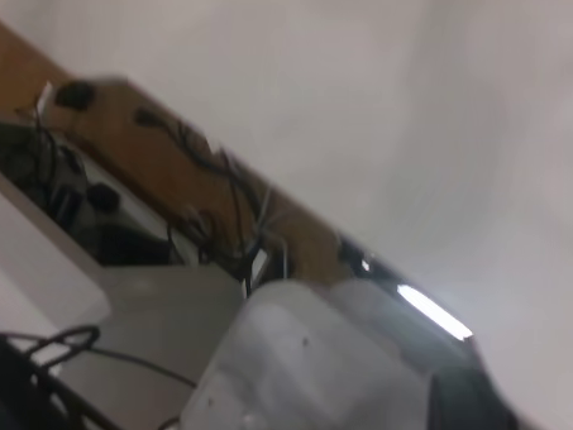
Please tell me whether the spot at pixel (240, 42) or the spot at pixel (481, 125) is farther from the camera.
=> The spot at pixel (240, 42) sits farther back.
Can you tell how far the spot at pixel (502, 73) is from the camera?
=> Depth: 43.3 centimeters.
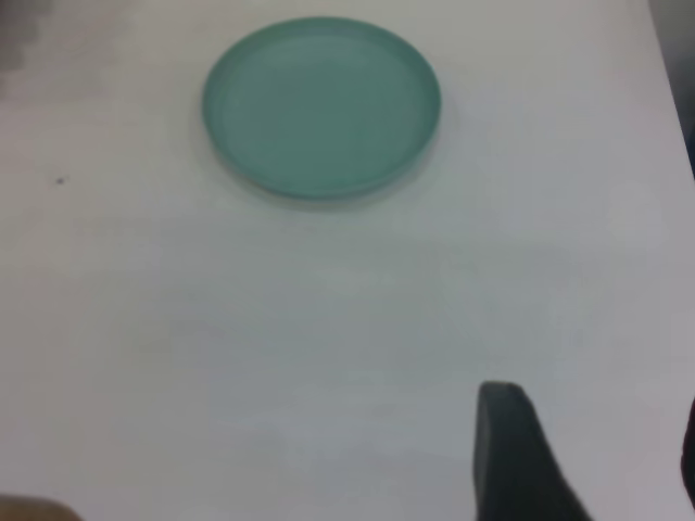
Please tell me whether the spot at pixel (349, 446) or the spot at pixel (301, 127) is farther from the camera.
=> The spot at pixel (301, 127) sits farther back.
Can you tell how far the spot at pixel (359, 272) is from the camera?
=> Depth: 50.2 centimeters.
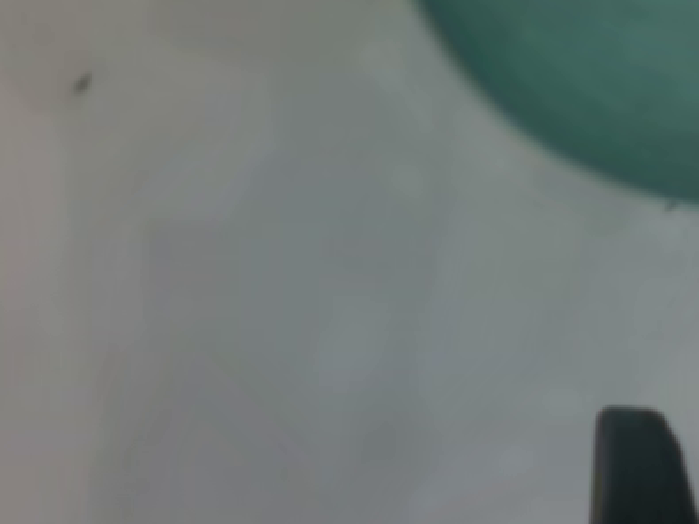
Can you tell how far the spot at pixel (622, 85) is from the camera?
=> Depth: 27.0 centimeters.
